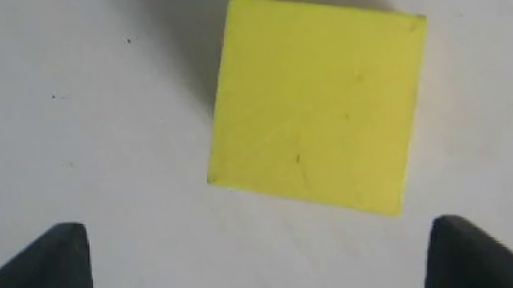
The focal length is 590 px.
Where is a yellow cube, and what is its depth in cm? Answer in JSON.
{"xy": [312, 104], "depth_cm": 17.6}
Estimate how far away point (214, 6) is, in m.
0.246
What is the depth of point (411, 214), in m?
0.233
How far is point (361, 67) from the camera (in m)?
0.173
